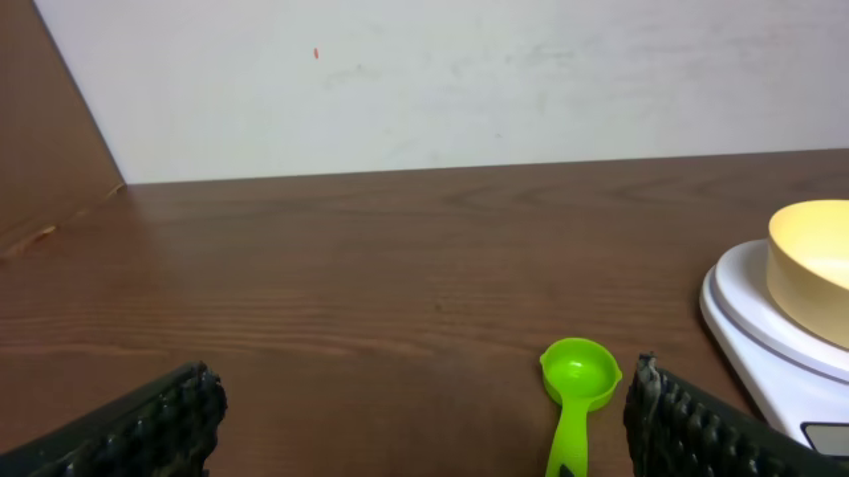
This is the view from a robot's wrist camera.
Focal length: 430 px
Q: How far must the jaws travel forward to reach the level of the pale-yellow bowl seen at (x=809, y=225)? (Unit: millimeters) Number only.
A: 199
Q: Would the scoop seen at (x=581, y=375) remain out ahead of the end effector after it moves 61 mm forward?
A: Yes
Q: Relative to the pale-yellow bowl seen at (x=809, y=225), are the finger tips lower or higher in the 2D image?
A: Lower
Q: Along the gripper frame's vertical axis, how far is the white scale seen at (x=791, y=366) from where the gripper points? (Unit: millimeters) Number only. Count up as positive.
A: -109
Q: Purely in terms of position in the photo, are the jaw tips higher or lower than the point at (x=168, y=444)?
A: Higher
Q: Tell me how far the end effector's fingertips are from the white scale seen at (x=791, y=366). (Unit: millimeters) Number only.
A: 275
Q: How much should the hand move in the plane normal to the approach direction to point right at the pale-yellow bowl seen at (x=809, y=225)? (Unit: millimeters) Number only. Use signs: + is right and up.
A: (265, -49)
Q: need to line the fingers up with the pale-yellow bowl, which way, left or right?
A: right
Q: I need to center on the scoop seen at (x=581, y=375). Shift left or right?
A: right
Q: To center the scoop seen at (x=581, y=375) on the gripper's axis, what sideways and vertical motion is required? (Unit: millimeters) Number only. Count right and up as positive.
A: (100, -130)
